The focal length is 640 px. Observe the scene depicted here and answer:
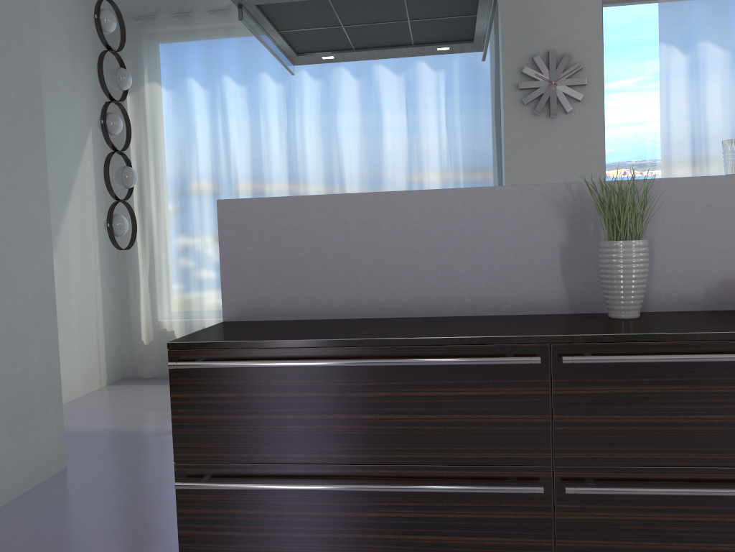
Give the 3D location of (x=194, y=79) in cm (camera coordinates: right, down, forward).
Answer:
(-145, -165, 534)

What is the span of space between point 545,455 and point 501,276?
67 cm

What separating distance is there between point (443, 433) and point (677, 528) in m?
0.67

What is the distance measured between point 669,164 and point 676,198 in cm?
314

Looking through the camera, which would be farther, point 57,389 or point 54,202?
point 54,202

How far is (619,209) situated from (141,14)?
4.72m

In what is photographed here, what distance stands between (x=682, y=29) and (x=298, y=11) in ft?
11.8

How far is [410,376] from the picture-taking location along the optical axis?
1.79 metres

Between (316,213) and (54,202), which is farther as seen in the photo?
(54,202)

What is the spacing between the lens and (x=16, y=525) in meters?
2.66

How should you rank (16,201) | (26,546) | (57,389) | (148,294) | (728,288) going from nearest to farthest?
(728,288) < (26,546) < (16,201) < (57,389) < (148,294)

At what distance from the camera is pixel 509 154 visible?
4965 mm

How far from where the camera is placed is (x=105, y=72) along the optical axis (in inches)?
217

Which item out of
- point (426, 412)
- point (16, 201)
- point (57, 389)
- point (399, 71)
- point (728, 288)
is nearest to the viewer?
point (426, 412)

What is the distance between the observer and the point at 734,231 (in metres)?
2.10

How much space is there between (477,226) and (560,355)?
63 centimetres

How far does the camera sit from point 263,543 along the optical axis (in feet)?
6.15

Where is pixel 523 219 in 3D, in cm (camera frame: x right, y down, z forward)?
(54, -19, 218)

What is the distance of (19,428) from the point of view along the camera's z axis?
3.00m

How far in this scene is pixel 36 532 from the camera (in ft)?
8.47

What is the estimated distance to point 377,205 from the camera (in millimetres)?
2246

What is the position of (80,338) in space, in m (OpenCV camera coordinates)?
(-2.26, 0.49, 5.00)

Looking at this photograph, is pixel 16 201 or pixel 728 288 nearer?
pixel 728 288
